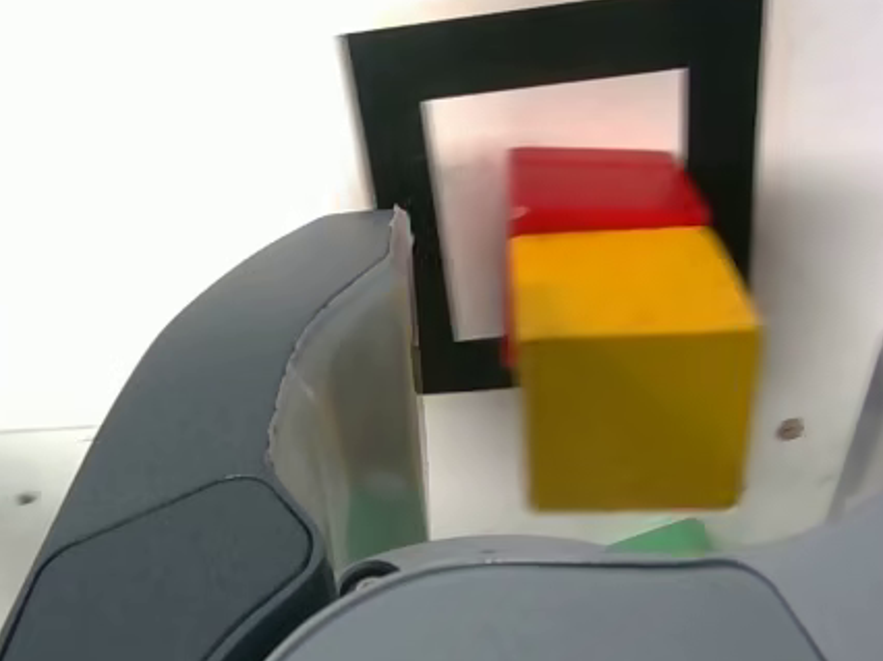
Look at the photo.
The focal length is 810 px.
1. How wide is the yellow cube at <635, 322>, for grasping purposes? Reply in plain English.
In reality, the yellow cube at <635, 322> is 4.2 cm wide.
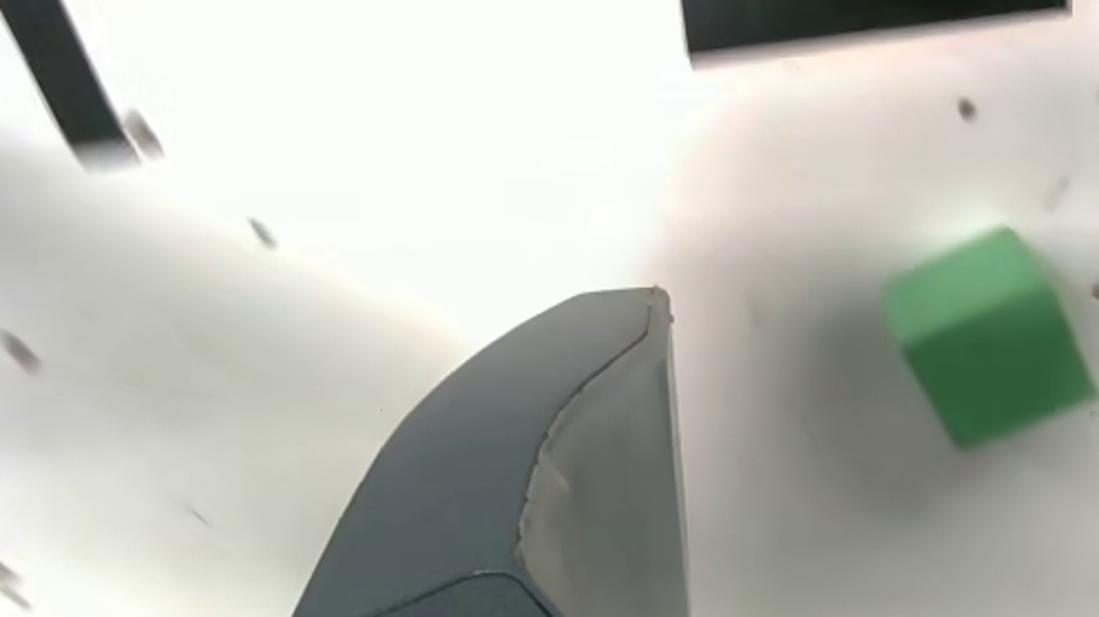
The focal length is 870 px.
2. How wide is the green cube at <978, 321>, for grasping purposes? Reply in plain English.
In reality, the green cube at <978, 321> is 3.9 cm wide.
